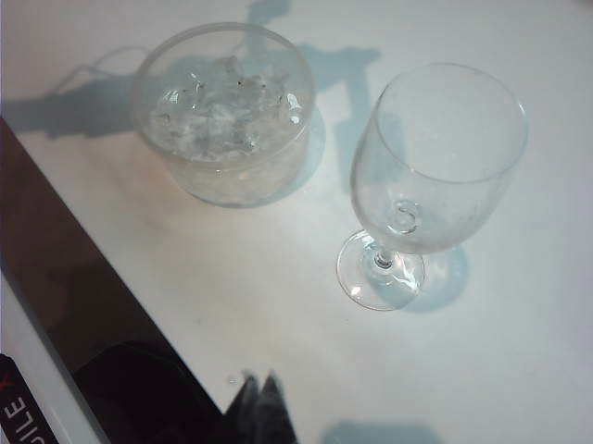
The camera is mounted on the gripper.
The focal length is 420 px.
The estimated depth of pixel 535,231 from the camera is 37.7 cm.
The camera sees pixel 387,174 at a depth of 18.8 cm.
Between pixel 153,134 and pixel 407,240, the distance is 25.4 cm.
The camera sees pixel 407,240 at a depth of 21.5 cm.
